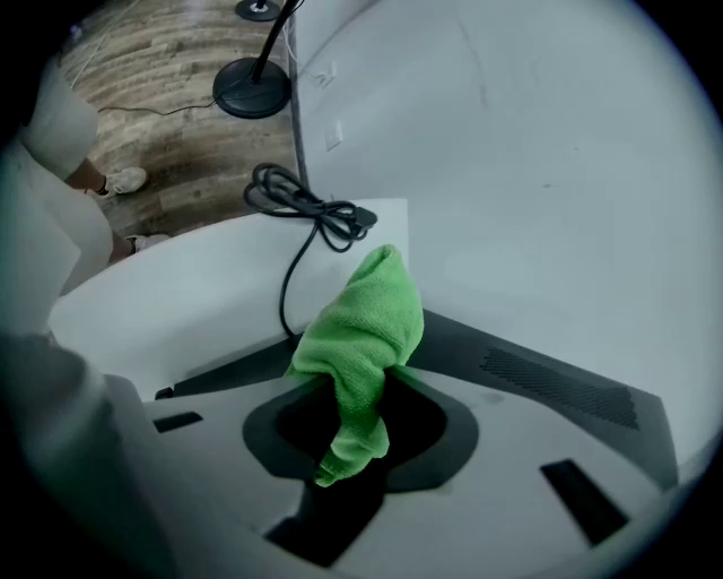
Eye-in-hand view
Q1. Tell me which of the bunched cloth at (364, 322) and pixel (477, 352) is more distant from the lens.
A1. pixel (477, 352)

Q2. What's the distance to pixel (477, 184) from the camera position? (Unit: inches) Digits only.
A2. 11.5

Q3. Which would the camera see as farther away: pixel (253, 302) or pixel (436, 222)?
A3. pixel (436, 222)

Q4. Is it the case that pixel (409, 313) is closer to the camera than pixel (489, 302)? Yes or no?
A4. yes

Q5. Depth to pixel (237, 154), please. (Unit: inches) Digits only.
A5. 23.3

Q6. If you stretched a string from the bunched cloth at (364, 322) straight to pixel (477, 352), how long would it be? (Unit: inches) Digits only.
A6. 6.1

